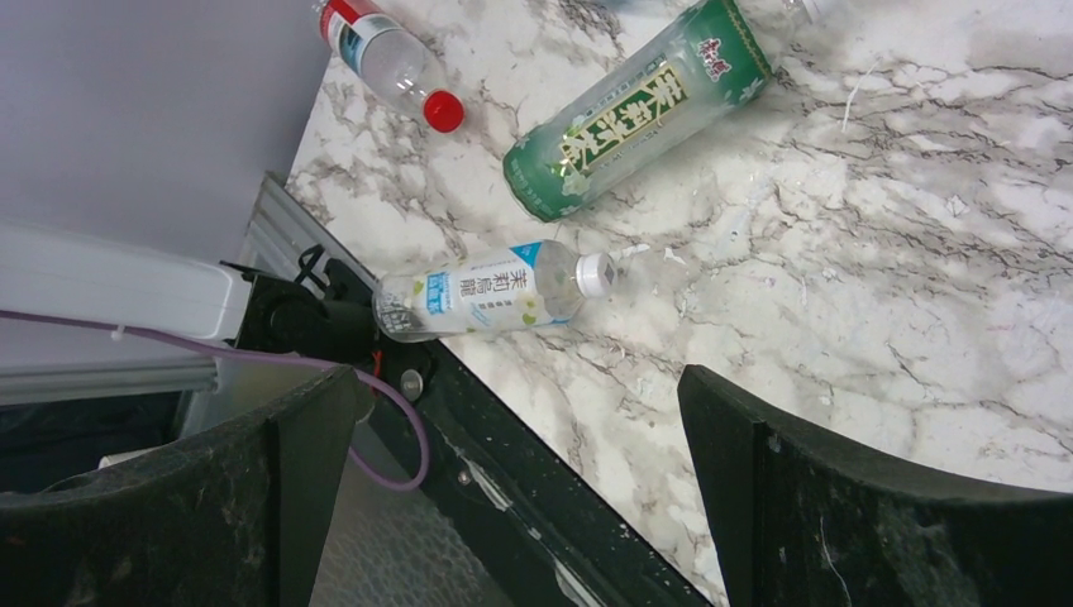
> Approaching the white bottle at (519, 287) to sweep it apart from the green bottle at (699, 70): come at it from the left or right, in camera terms?
right
> Suppose the white bottle at (519, 287) was accidentally set down in the green bottle at (699, 70)'s spot. To return it, should it go left or right in this view?
left
